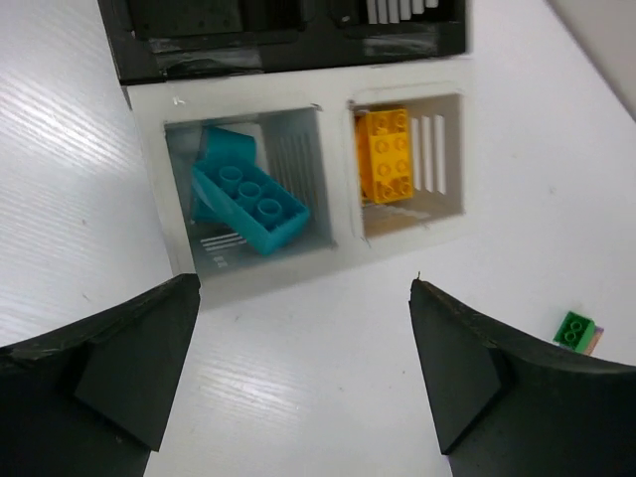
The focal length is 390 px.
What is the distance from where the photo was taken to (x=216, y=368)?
0.342 meters

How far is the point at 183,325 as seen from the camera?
13.6 cm

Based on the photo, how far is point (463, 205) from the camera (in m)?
0.245

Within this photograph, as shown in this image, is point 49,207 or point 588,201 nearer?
point 49,207

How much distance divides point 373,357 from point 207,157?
10.97 inches

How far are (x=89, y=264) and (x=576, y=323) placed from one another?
57.6 centimetres

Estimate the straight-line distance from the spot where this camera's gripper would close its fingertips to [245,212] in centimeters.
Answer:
7.3

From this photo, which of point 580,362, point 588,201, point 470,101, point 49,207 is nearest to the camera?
point 580,362

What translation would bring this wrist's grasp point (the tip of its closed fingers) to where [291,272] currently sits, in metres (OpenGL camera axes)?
(-0.008, 0.000, -0.057)

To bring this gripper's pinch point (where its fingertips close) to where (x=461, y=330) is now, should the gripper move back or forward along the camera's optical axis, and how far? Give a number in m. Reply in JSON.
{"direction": "back", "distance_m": 0.054}

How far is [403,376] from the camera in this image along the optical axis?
43.4 cm

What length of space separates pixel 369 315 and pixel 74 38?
328mm

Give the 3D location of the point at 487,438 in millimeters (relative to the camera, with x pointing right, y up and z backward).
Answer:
(36, -41, -82)

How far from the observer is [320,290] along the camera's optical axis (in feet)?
1.204

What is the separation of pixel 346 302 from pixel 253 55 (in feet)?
0.844

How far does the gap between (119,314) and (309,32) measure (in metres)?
0.151

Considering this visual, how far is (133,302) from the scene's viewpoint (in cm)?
11.2

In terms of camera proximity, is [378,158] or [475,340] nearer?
[475,340]

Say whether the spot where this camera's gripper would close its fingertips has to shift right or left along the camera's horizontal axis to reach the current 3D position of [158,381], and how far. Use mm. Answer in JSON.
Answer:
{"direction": "left", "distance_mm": 41}

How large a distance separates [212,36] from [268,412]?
1.073 ft

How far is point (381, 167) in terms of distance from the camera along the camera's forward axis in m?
0.269

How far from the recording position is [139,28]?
15.8 cm

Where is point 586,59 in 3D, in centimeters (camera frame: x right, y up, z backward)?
(30.7, 20.9, -44.0)

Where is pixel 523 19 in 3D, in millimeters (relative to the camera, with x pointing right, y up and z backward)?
(208, 226, -391)

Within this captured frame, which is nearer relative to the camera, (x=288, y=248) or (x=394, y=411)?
(x=288, y=248)

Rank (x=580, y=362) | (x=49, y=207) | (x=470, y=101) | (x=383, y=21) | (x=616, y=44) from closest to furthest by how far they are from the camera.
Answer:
(x=580, y=362) → (x=383, y=21) → (x=470, y=101) → (x=49, y=207) → (x=616, y=44)

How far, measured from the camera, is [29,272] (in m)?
0.269
